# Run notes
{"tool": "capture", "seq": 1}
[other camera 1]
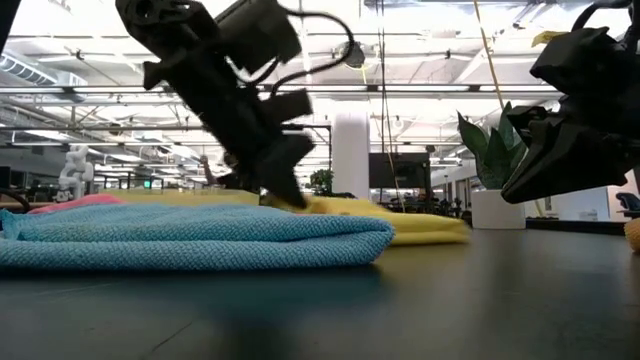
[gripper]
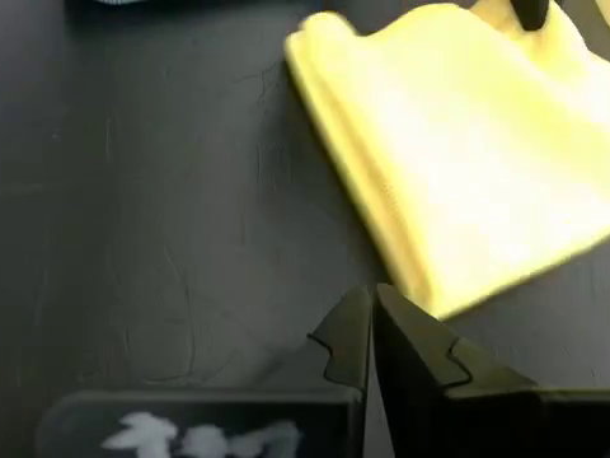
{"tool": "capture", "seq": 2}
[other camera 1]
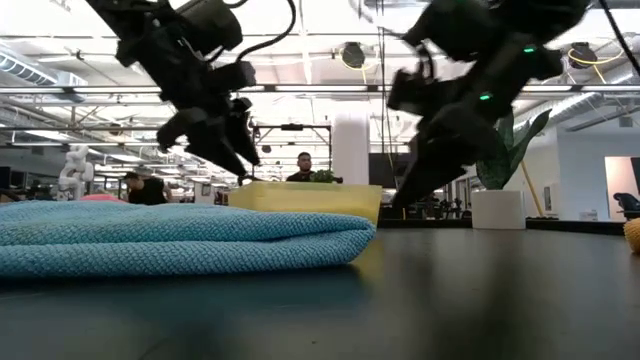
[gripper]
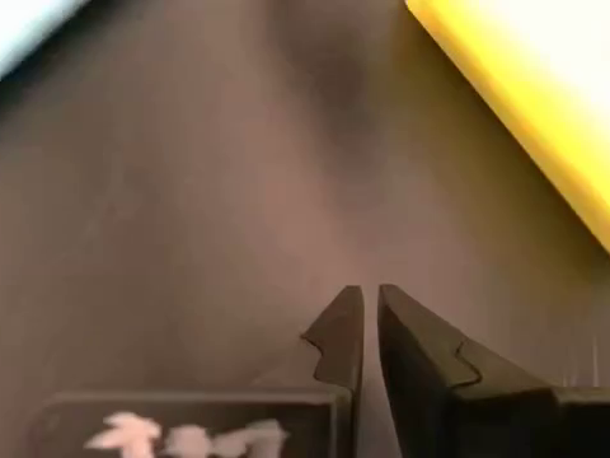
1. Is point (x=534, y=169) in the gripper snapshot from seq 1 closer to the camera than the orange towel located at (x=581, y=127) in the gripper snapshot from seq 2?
No.
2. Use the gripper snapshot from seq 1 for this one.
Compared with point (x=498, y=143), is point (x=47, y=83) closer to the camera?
Yes.
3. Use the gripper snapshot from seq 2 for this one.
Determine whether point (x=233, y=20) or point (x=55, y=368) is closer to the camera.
Point (x=55, y=368).
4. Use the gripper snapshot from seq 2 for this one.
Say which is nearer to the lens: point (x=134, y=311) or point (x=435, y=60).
Point (x=134, y=311).
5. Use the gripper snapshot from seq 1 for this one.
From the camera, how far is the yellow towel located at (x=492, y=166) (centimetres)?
~18.5 centimetres.
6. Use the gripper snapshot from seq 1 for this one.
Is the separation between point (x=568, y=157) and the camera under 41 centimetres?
Yes.
